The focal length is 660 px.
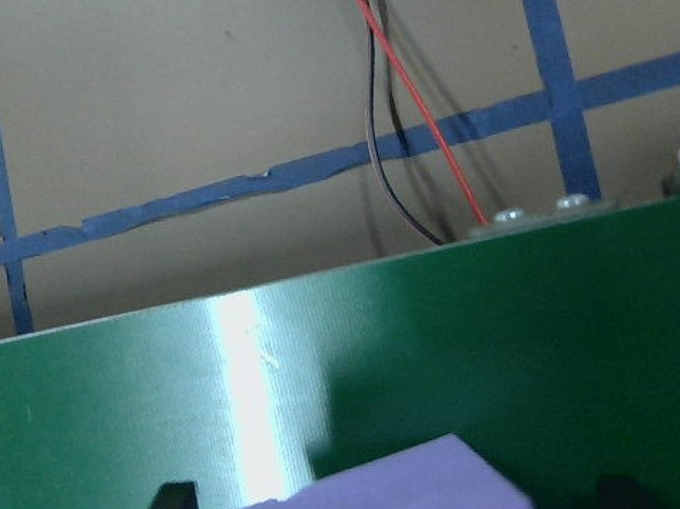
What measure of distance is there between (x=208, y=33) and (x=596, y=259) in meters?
0.177

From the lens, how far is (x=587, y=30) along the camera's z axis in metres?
0.207

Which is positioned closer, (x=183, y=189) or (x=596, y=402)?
(x=596, y=402)

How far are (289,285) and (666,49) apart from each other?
0.135 metres

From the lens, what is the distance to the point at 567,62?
0.687 ft

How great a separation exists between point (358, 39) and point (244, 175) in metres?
0.066

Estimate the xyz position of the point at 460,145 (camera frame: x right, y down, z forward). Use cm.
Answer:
(4.0, -3.7, 22.2)

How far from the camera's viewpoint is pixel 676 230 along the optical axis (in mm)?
140

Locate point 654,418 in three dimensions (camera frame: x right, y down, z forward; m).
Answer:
(0.068, 0.036, 0.143)

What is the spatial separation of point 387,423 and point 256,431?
0.118ft

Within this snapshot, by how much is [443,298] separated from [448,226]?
70mm

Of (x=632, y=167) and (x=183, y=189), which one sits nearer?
(x=632, y=167)

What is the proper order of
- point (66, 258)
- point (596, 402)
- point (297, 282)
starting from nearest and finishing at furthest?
point (596, 402) < point (297, 282) < point (66, 258)

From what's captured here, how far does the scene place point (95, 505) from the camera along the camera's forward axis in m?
0.198

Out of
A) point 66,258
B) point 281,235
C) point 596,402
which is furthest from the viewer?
point 66,258

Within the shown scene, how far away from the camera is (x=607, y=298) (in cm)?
14.5

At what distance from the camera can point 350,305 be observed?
0.544 feet

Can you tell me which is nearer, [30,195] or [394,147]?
[394,147]

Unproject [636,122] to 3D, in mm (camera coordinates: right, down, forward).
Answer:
(91, -41, 203)

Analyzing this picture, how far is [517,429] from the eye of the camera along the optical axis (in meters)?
0.154

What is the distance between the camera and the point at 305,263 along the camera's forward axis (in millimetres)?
244

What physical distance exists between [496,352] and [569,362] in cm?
1.7

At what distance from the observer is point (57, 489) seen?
7.97 inches
